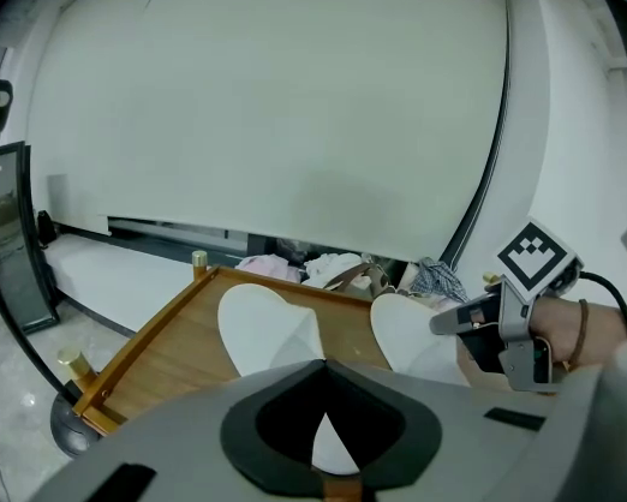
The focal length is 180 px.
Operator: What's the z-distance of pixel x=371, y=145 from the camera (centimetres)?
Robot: 57.7cm
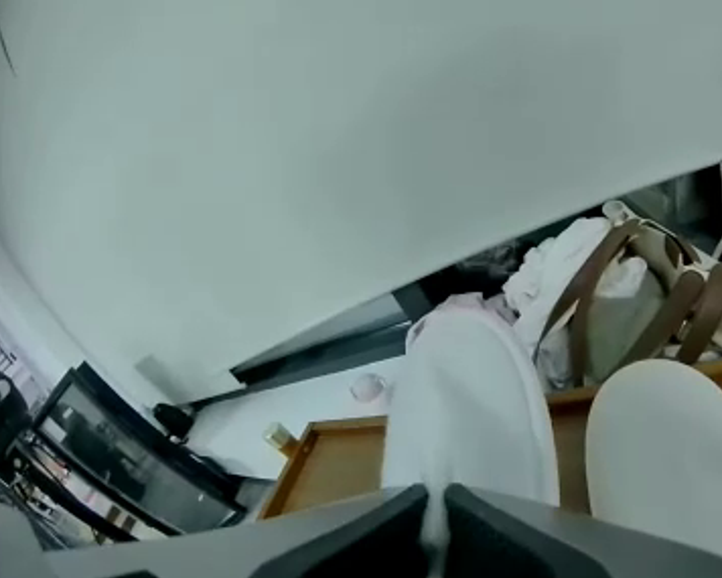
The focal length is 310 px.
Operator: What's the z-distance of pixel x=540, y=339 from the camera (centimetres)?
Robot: 39.1cm
